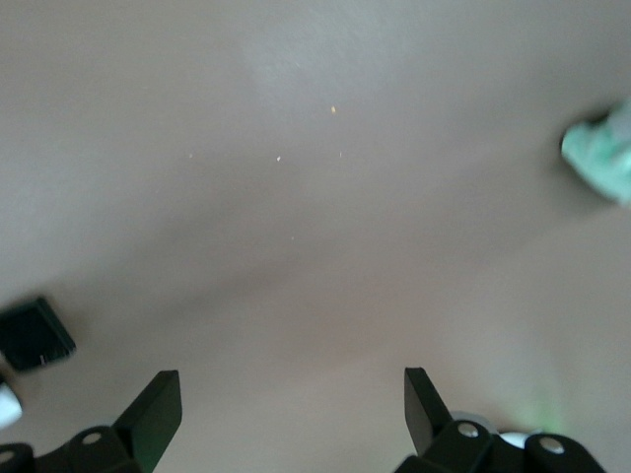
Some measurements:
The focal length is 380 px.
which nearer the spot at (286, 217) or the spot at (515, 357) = the spot at (286, 217)
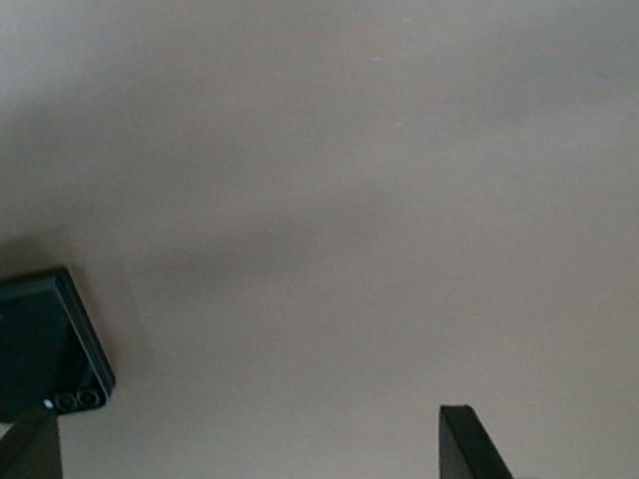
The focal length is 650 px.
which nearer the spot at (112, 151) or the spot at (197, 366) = the spot at (112, 151)
